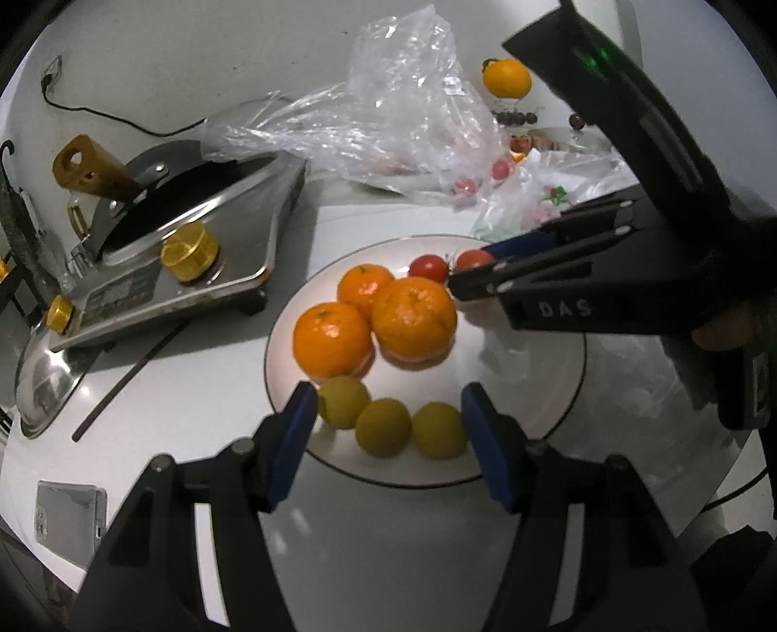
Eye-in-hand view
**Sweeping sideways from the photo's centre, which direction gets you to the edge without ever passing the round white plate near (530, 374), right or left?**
Left

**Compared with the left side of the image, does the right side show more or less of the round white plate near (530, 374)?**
More

